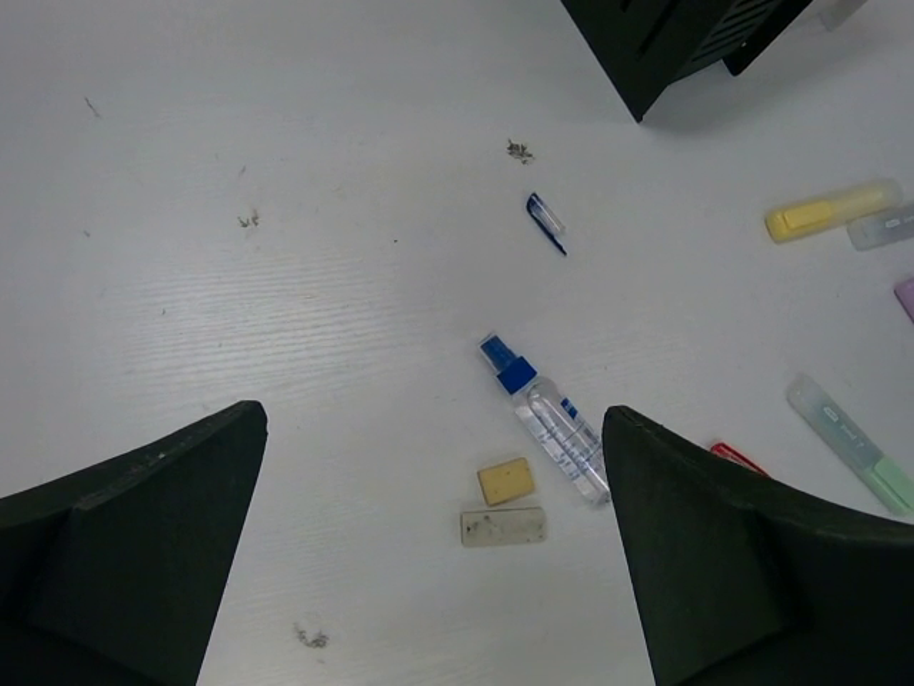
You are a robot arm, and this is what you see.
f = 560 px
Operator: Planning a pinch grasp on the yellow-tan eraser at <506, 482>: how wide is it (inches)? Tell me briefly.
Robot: 0.9 inches, roughly.
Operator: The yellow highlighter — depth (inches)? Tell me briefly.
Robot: It's 16.3 inches away.
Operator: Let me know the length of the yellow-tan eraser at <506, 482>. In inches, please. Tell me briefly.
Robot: About 1.3 inches.
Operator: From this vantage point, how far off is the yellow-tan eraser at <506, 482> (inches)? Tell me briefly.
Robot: It's about 14.1 inches away.
